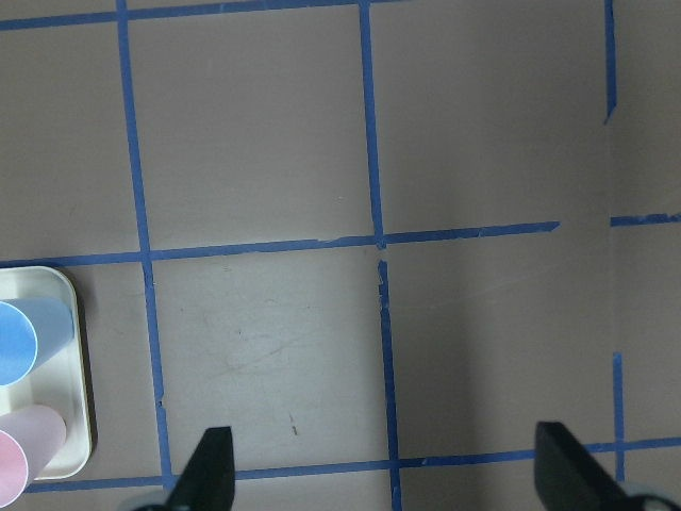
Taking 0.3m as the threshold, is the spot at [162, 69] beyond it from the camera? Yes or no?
Yes
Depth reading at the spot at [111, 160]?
~0.496m
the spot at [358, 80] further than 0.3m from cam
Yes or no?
Yes
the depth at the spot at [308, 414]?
~0.519m
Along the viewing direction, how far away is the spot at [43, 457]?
~0.464m
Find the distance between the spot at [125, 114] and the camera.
~0.493m
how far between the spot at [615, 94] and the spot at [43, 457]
~0.661m
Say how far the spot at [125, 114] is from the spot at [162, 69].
~0.058m
